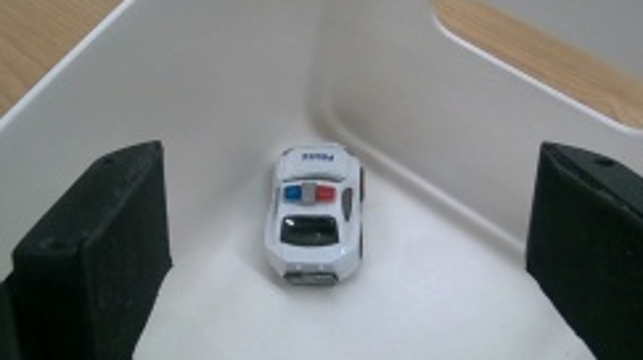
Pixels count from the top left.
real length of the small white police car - 2.5 inches.
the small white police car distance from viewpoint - 9.3 inches.
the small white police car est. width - 1.5 inches.
